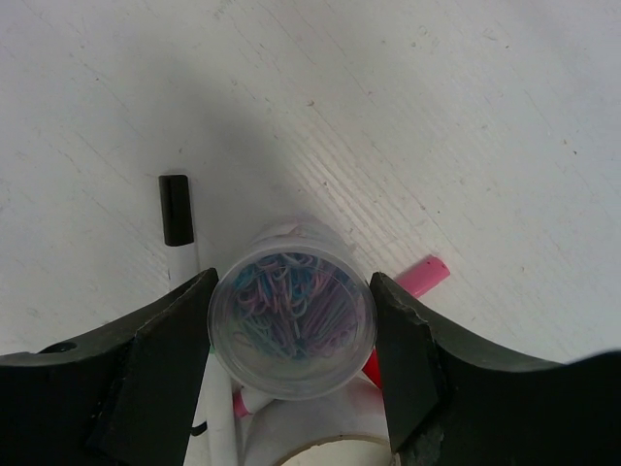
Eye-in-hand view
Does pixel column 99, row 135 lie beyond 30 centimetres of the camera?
no

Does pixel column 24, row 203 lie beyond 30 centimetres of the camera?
no

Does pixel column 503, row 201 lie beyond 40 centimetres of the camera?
no

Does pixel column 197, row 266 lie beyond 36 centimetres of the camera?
no

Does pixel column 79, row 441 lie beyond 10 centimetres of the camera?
no

